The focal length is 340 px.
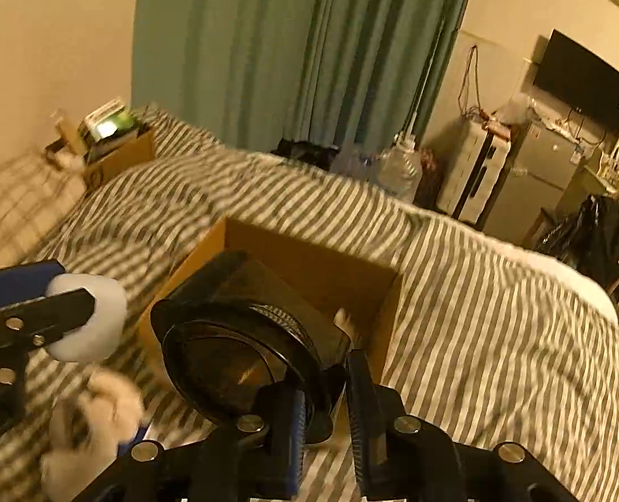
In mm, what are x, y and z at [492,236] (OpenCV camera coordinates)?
(1171, -103, 1994)

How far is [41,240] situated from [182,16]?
3.042 feet

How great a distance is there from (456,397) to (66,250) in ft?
1.867

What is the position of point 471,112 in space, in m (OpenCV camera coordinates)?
(1.042, -0.920, 1.949)

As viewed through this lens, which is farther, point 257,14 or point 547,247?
point 257,14

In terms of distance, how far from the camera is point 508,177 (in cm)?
176.6

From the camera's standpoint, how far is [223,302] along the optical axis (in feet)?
0.335

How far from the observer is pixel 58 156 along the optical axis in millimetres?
535

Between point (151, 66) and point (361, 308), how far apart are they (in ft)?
3.361

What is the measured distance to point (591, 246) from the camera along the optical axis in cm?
109.1

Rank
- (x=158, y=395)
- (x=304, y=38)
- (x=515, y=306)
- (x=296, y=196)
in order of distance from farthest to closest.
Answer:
(x=304, y=38)
(x=296, y=196)
(x=515, y=306)
(x=158, y=395)

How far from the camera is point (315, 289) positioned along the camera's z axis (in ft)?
1.422

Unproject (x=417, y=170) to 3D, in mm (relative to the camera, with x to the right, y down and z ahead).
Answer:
(575, -440, 1763)

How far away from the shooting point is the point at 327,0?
186.6cm

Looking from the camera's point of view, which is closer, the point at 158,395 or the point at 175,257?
the point at 158,395

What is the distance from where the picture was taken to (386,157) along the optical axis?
1747 mm

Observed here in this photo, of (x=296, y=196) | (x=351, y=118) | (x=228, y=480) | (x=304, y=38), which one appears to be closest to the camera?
(x=228, y=480)

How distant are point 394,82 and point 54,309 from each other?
2455 mm

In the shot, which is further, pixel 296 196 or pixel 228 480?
pixel 296 196

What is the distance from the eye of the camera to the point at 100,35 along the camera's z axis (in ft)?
2.081

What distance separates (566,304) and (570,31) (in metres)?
2.177

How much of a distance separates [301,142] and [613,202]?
206.6cm

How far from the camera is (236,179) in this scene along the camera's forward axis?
1.816 feet
